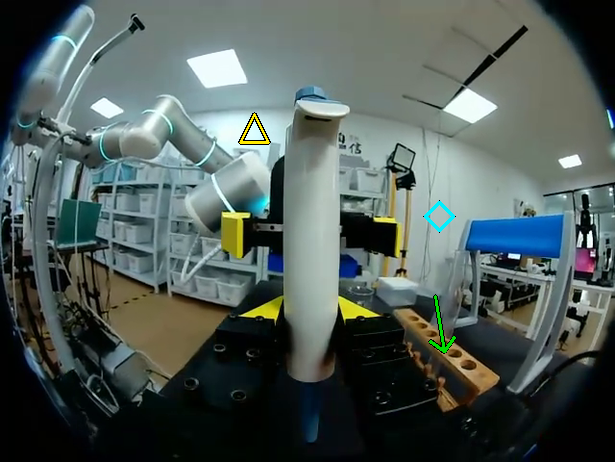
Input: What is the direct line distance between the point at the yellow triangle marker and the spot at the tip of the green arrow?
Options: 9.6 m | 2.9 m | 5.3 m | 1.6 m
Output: 2.9 m
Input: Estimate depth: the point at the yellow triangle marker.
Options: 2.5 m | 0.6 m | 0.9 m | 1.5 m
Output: 2.5 m
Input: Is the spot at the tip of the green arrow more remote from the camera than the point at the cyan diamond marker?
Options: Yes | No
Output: No
